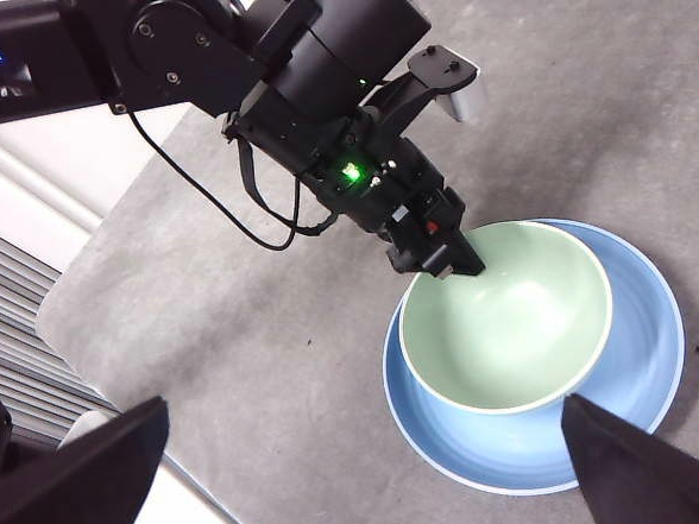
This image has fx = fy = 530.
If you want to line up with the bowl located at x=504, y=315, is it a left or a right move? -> right
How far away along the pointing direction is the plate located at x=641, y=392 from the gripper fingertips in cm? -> about 17.5 centimeters
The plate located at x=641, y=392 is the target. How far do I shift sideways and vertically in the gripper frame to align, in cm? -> right: 16.6 centimeters, down: 10.7 centimeters
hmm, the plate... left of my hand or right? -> right
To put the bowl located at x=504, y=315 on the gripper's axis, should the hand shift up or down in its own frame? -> down
